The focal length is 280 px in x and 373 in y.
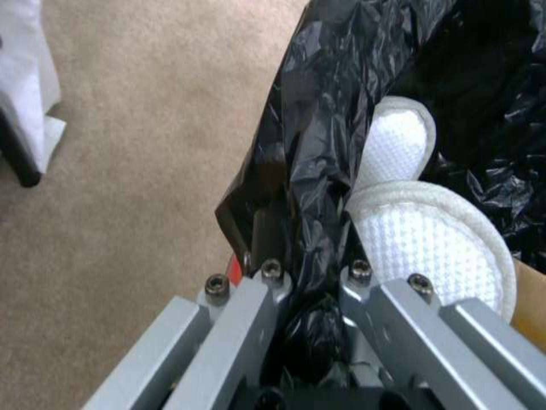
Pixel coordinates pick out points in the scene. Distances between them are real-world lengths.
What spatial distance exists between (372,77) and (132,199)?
48.0 cm

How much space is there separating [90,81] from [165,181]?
0.218 meters

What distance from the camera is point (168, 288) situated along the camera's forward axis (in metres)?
0.455

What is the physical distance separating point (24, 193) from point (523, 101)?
23.92 inches

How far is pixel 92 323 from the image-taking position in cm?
40.4

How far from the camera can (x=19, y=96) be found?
1.211 ft

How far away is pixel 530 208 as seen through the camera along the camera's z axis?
181 mm

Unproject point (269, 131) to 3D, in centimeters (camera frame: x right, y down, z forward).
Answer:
(-0.1, -2.2, 11.2)

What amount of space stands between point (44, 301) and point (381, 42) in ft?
1.619

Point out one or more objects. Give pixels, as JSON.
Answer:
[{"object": "black bag", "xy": [335, 113]}]

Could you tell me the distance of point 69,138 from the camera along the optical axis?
49.0 cm

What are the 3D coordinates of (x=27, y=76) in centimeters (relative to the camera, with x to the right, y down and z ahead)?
(-33.0, -12.9, 37.2)

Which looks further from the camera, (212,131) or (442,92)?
(212,131)

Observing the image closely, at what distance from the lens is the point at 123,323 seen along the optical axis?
16.42 inches

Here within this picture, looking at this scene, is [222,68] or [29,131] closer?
[29,131]

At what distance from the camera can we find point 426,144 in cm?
17.0

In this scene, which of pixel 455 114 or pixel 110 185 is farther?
pixel 110 185

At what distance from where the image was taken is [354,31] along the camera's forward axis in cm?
9.8
